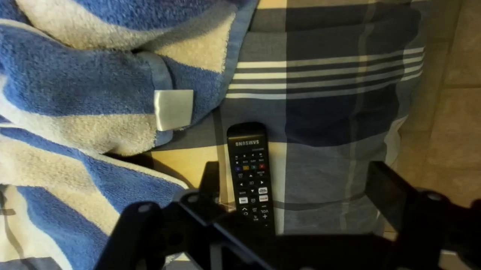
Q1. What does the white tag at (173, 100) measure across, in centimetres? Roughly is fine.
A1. 3

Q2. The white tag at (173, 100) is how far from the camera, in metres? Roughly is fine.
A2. 0.24

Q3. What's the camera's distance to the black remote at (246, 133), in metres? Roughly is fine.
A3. 0.29

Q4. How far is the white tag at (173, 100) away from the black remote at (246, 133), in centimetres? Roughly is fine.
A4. 9

